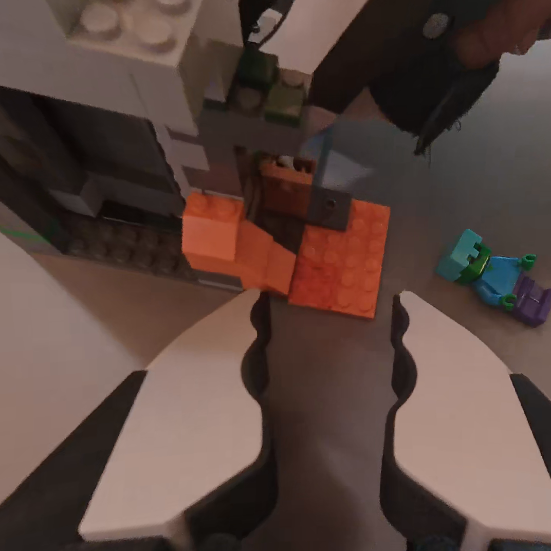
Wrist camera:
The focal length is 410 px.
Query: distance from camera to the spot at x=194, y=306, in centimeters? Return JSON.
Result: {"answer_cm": 15.6}
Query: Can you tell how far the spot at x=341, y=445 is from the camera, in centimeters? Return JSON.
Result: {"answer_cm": 13.3}
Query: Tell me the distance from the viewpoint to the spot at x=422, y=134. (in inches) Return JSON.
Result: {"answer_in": 5.4}
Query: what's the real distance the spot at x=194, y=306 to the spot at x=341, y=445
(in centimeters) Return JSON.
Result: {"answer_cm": 7.2}
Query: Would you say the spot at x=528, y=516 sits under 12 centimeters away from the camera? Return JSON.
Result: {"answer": true}
